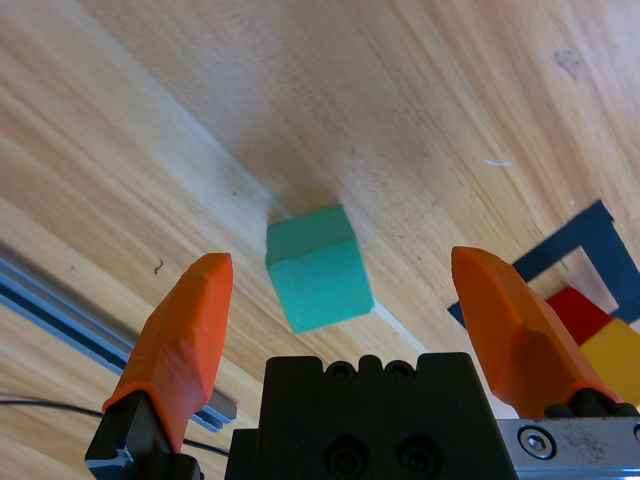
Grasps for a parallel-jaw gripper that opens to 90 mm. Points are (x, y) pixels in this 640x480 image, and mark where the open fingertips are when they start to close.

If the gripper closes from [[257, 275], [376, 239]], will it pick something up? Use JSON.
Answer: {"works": true}

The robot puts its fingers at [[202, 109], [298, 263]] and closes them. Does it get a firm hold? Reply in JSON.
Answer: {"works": false, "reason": "finger_hits_object"}

